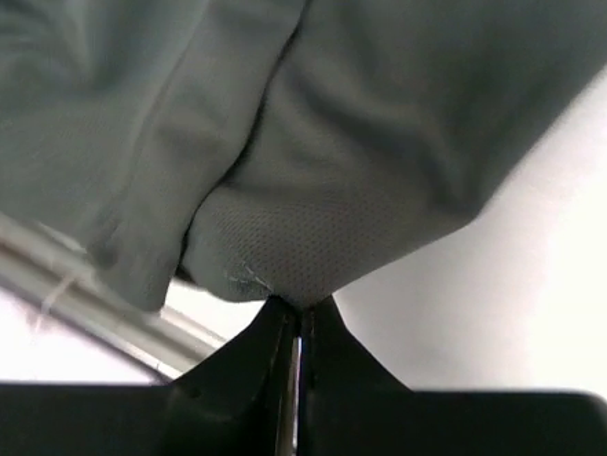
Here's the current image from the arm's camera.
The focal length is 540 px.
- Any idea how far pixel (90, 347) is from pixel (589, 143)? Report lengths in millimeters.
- 218 millimeters
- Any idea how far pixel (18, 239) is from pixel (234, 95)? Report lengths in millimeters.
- 150 millimeters
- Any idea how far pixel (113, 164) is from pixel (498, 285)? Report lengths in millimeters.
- 128 millimeters
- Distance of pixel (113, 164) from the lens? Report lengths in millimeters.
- 177 millimeters
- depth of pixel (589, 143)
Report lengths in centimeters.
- 13 centimeters
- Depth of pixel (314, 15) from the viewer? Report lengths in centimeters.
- 14 centimeters
